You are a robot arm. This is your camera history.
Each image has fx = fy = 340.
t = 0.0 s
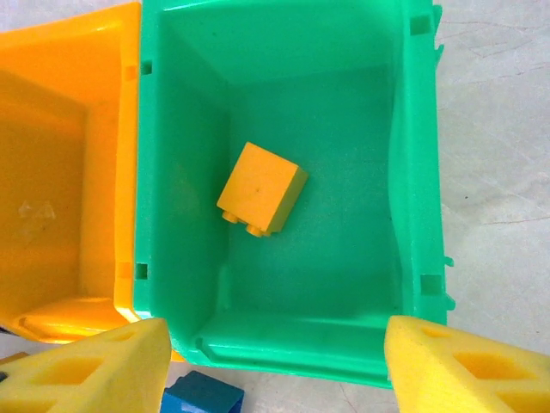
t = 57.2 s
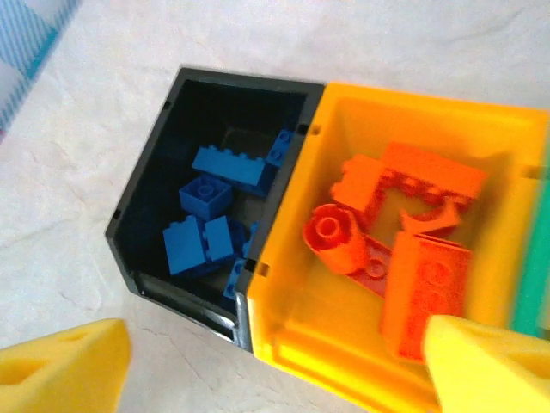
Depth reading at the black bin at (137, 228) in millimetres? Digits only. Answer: 254
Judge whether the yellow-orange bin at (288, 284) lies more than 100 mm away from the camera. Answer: yes
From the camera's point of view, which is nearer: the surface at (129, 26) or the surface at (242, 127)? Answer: surface at (242, 127)
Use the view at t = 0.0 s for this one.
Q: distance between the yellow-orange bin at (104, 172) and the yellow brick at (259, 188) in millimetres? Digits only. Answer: 137
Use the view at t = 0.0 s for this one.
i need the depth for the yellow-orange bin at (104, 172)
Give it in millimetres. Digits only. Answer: 246
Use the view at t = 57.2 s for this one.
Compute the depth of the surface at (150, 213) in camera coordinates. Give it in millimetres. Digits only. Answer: 261
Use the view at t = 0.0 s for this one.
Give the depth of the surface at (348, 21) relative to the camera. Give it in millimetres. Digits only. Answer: 153
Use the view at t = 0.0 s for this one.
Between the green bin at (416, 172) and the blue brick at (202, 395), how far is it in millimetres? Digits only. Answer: 173
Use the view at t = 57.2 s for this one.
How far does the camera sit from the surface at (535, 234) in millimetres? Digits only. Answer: 153
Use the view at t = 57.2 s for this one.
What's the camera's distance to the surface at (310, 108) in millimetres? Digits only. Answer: 212
